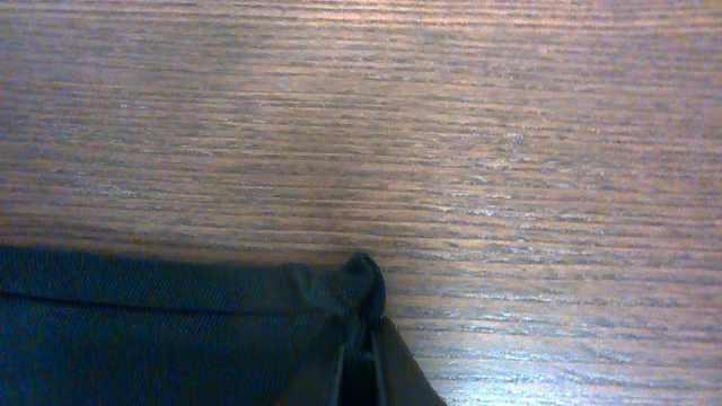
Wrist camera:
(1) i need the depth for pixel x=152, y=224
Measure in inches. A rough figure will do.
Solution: Looks like 4 inches.
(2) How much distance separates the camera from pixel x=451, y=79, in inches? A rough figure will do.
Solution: Close to 4 inches.
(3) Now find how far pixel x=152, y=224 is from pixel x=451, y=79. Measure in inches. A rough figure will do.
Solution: Looks like 4 inches.
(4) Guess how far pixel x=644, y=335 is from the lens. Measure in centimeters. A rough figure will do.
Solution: 10 centimeters, roughly.
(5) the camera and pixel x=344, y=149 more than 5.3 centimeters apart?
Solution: yes
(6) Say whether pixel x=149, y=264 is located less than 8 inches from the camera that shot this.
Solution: yes
